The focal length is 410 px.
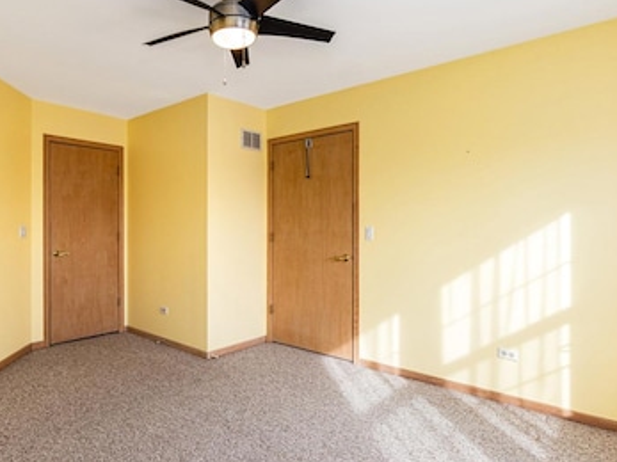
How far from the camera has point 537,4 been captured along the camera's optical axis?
8.36 ft

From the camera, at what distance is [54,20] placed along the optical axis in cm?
222

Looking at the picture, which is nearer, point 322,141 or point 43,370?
point 43,370

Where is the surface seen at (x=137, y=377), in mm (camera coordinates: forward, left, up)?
(3219, 1425, -1196)

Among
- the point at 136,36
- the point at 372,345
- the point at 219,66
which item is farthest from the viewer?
the point at 372,345

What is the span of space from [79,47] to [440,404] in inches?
140

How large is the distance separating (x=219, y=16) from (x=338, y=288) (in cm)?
267

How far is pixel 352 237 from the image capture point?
12.7 feet

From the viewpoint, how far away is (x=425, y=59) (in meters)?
3.27

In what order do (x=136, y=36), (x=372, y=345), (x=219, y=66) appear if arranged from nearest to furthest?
(x=136, y=36) → (x=219, y=66) → (x=372, y=345)

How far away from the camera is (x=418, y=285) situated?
11.6ft

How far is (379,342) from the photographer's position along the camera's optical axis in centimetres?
376

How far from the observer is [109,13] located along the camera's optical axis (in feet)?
7.17

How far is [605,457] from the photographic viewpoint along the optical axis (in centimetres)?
259

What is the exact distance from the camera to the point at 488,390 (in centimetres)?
327

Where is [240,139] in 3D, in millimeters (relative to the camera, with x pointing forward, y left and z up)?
(4067, 725, 931)

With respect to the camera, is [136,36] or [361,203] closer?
[136,36]

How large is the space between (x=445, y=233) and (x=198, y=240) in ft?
6.98

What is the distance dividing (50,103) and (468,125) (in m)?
3.79

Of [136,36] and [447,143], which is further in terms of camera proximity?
[447,143]

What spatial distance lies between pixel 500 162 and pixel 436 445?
1.91m

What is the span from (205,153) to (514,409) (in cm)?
308

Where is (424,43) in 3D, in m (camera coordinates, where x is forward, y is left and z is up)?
(2.97, -0.74, 1.30)
